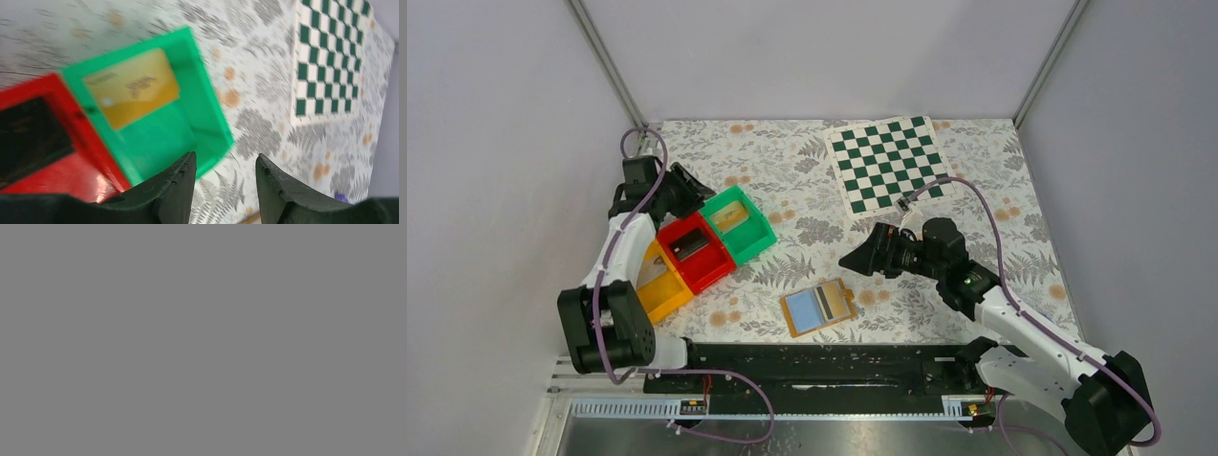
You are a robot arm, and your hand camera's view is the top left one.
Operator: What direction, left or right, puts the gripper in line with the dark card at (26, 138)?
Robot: Left, I think.
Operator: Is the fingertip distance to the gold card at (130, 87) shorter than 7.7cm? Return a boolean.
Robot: false
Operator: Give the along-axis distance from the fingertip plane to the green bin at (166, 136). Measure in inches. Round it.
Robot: The green bin at (166, 136) is 4in ahead.
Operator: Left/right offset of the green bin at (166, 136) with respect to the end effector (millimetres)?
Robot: My estimate is 79mm left.
